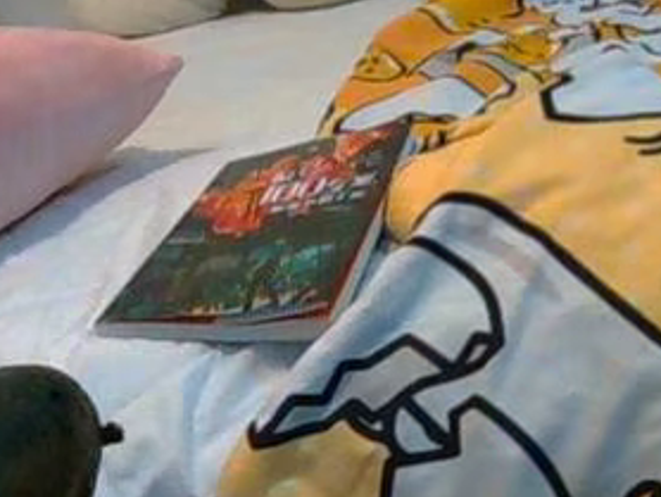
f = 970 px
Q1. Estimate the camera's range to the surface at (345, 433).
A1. around 43.2 cm

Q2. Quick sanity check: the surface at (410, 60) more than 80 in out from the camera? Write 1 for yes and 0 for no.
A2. 0

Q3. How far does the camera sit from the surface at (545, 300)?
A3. around 42.4 cm

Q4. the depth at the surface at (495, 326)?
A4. around 42.8 cm

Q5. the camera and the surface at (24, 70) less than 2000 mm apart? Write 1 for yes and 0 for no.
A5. 1

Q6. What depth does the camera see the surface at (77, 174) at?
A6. around 72.0 cm

